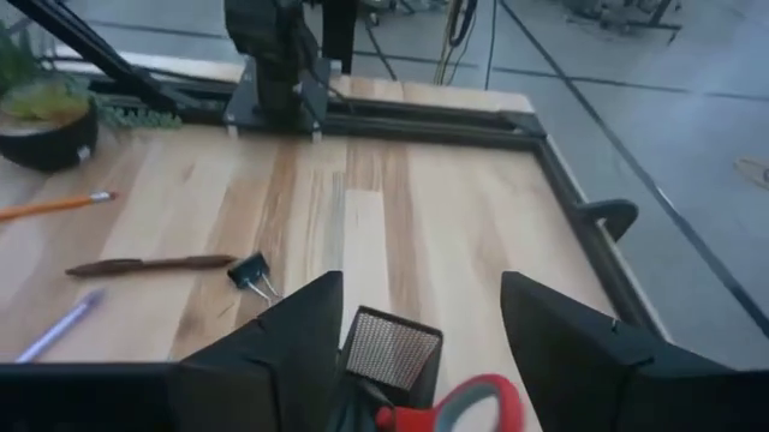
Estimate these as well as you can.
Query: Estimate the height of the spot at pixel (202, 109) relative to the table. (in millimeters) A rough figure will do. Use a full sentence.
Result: The spot at pixel (202, 109) is 21 millimetres above the table.
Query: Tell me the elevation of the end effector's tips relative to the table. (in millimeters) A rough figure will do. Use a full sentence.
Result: To bring its tips level with the table, the hand must descend 219 millimetres.
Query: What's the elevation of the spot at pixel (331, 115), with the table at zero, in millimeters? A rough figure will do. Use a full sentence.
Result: The spot at pixel (331, 115) is 15 millimetres above the table.
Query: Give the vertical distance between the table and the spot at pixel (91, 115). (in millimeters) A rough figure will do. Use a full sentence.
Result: Measured up from the table, the spot at pixel (91, 115) is at 53 millimetres.
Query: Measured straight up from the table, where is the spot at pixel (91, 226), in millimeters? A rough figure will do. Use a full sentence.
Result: Relative to the table, the height of the spot at pixel (91, 226) is 0 millimetres.
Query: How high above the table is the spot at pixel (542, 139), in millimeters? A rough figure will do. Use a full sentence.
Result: Relative to the table, the height of the spot at pixel (542, 139) is 18 millimetres.
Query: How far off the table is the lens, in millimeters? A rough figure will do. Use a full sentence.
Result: The lens's height over the table is 308 millimetres.
